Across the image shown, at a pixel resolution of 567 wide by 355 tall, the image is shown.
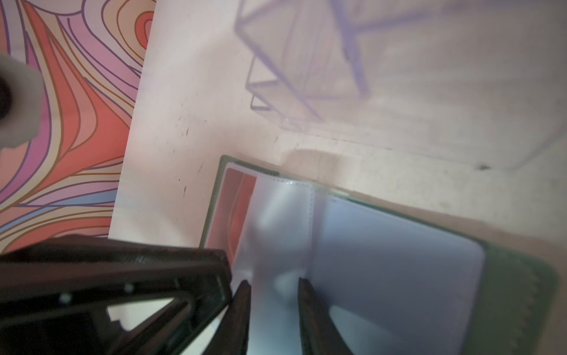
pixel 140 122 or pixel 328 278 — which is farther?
pixel 140 122

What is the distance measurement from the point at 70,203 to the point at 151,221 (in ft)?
1.005

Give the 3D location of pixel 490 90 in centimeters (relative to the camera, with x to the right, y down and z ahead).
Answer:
(7.3, -2.7, 6.6)

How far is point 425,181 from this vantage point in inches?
2.91

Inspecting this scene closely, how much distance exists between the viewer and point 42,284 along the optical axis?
5.5cm

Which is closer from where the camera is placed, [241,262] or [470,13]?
[470,13]

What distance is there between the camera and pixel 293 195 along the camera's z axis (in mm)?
106

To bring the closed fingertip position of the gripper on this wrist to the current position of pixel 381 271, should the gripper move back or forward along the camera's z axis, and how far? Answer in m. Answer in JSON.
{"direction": "back", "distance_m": 0.018}

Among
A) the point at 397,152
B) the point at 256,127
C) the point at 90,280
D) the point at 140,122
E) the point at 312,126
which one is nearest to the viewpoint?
the point at 90,280

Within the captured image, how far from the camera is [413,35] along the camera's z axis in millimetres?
84

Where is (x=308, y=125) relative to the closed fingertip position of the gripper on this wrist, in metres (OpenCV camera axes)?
(0.022, -0.078, 0.020)

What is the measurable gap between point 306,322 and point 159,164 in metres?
0.270

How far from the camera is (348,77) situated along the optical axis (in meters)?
0.102

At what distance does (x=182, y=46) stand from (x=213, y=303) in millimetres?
319

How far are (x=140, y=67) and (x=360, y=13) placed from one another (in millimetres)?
540

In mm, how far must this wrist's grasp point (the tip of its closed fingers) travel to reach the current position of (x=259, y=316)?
23

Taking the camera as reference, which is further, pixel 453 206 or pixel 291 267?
pixel 291 267

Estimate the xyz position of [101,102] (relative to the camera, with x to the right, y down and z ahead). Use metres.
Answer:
(-0.371, -0.152, 0.430)

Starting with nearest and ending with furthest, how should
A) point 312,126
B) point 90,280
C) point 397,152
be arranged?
point 90,280 < point 397,152 < point 312,126

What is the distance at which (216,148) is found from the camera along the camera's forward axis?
17.9 centimetres

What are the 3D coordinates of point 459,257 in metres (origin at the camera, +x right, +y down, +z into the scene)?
(0.059, 0.024, 0.062)

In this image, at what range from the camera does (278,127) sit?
0.130 m

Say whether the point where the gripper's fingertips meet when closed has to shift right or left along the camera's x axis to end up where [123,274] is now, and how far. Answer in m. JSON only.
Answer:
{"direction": "left", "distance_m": 0.048}

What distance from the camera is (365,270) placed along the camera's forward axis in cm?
8.0

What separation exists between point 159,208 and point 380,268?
0.252 meters

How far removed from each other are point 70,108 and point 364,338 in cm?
57.9

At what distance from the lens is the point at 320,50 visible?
11.6 centimetres
